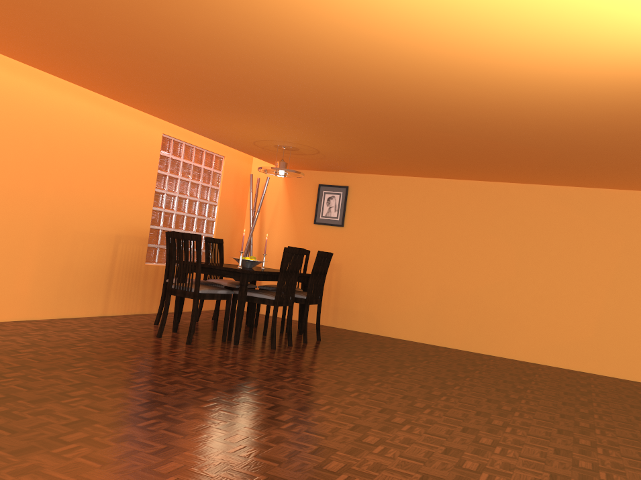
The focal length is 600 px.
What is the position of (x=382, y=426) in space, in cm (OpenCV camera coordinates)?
(29, 87, 279)

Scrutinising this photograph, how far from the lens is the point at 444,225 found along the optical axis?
6.14 meters

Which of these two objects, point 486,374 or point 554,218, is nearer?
point 486,374

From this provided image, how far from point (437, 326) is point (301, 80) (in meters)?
3.53

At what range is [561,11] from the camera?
6.91 ft

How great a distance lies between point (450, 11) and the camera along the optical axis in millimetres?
2217

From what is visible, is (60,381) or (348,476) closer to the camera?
(348,476)

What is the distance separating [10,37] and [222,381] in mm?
2196

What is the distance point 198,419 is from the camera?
2.52 metres

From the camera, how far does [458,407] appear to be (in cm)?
339

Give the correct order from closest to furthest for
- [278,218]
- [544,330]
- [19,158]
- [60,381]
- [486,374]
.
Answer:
[60,381], [19,158], [486,374], [544,330], [278,218]

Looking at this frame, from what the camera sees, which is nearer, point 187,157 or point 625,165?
point 625,165

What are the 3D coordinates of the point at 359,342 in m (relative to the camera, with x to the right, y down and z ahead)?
(0.36, 0.96, 5.54)

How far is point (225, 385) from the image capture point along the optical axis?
3178 mm

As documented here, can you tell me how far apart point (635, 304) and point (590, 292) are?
1.26 ft

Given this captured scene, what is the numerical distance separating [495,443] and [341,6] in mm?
2024

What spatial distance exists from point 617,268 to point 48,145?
4.97 metres

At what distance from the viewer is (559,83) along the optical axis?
2.85m

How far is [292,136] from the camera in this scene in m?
4.95

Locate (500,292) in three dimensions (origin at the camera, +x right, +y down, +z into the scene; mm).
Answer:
(1768, 518, 5874)

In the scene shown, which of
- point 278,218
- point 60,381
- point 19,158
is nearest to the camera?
point 60,381

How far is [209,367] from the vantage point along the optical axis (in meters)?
3.58

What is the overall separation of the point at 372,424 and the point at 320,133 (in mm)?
2571
